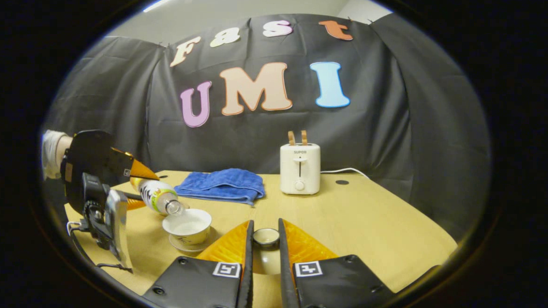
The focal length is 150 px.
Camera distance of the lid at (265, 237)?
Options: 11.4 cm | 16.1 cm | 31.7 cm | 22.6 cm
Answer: 11.4 cm
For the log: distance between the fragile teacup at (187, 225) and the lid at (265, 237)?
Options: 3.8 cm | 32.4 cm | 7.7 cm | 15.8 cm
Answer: 15.8 cm
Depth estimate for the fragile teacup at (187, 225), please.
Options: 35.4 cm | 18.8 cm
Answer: 18.8 cm
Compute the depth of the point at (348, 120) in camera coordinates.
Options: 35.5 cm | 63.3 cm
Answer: 63.3 cm
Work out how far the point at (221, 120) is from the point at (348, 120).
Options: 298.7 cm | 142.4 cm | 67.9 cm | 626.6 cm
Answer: 67.9 cm
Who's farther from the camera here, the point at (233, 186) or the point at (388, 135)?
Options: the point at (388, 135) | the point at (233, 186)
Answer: the point at (388, 135)
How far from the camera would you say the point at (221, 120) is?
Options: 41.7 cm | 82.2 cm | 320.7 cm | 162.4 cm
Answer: 82.2 cm
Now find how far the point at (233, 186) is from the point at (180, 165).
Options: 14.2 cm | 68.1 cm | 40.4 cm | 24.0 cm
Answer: 68.1 cm
